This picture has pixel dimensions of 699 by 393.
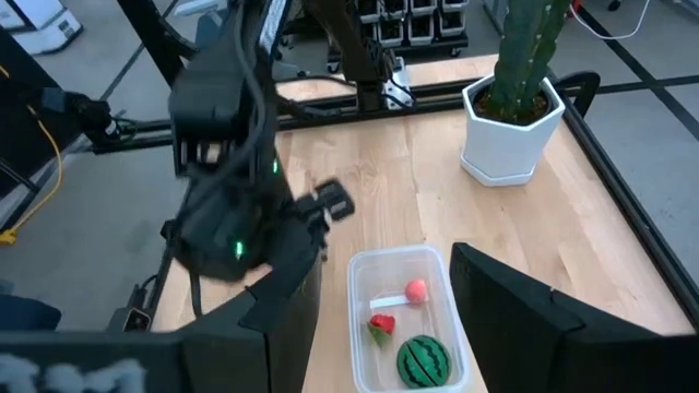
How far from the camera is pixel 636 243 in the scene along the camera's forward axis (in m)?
0.497

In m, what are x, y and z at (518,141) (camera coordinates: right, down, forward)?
(0.237, -0.082, 0.503)

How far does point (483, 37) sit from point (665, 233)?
63.57 inches

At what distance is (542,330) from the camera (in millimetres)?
62

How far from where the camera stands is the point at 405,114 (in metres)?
0.738

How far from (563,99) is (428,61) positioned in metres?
1.762

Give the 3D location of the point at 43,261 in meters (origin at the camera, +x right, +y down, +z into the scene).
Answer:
(-1.494, 0.303, 1.702)

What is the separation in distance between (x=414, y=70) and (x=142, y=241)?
1.522m

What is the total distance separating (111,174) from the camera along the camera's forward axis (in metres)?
2.046

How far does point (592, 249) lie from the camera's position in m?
0.502

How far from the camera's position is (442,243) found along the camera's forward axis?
0.542 metres

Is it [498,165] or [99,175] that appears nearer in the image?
[498,165]

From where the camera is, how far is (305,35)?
2.755 meters

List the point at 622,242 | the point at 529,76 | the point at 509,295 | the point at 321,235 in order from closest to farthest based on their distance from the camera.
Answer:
1. the point at 509,295
2. the point at 321,235
3. the point at 529,76
4. the point at 622,242

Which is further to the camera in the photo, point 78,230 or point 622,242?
point 78,230

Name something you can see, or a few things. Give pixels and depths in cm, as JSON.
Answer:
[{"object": "strawberry", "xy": [381, 323], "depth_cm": 44.9}]

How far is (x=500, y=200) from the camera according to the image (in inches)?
22.69

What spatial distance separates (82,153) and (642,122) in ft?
10.482
